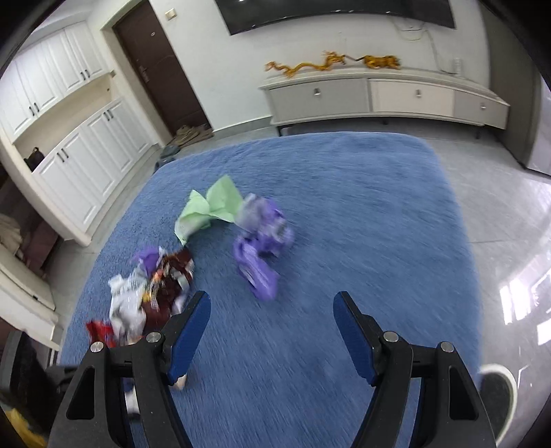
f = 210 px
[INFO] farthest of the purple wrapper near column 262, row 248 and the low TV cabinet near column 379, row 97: The low TV cabinet
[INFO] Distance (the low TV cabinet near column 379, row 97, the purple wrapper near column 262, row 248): 130.4 centimeters
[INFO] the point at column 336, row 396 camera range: 11.3 centimeters
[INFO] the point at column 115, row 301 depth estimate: 15.9 centimeters
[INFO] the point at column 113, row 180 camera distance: 173.1 centimeters
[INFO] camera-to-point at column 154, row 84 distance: 170.3 centimeters
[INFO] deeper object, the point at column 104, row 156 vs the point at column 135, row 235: The point at column 104, row 156
